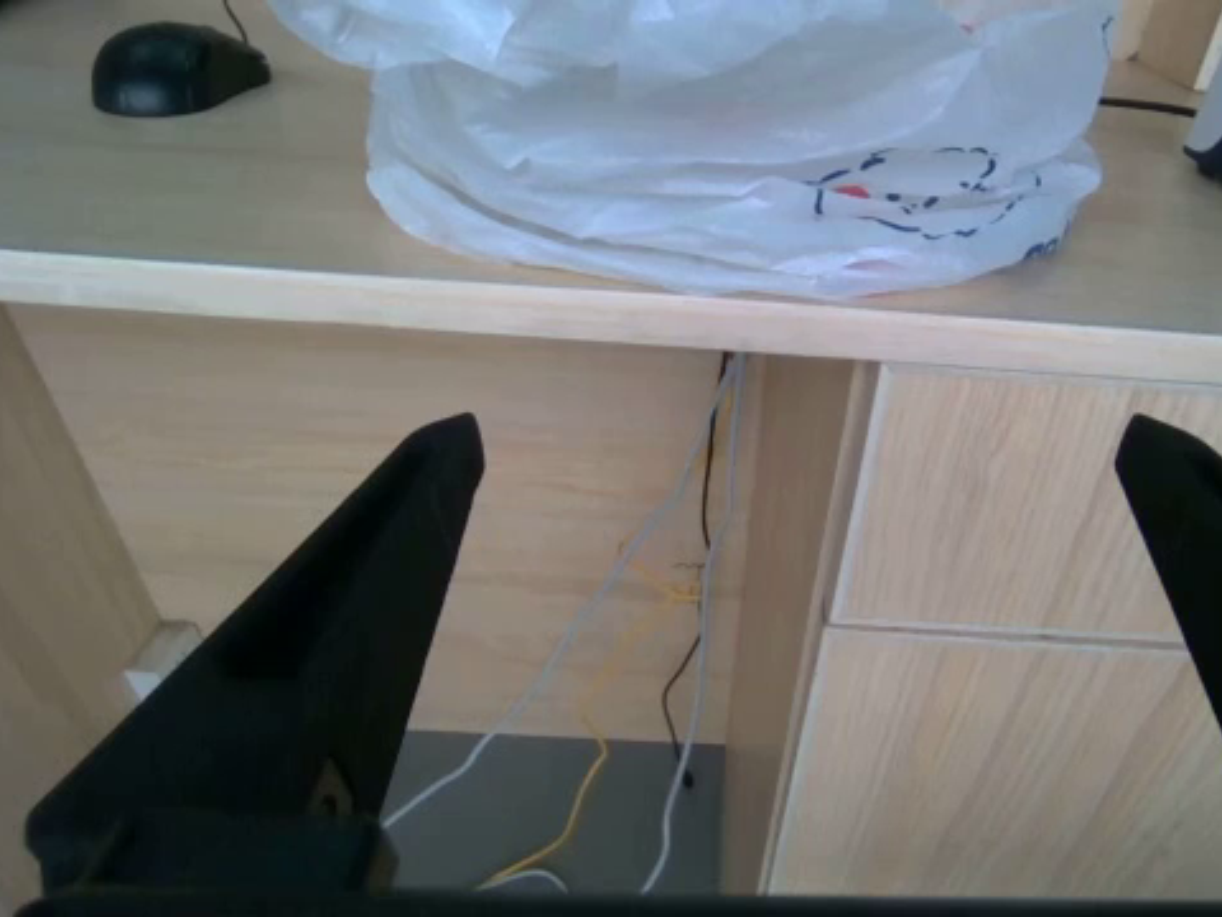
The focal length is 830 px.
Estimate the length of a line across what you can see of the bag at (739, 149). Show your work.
Actual size: about 25.9 cm
Edge pixels: (367, 149), (1090, 149)
Size in the image = 1090 - 367 = 723 px
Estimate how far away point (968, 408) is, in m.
0.298
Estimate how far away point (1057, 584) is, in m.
0.355
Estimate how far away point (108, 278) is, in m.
0.274
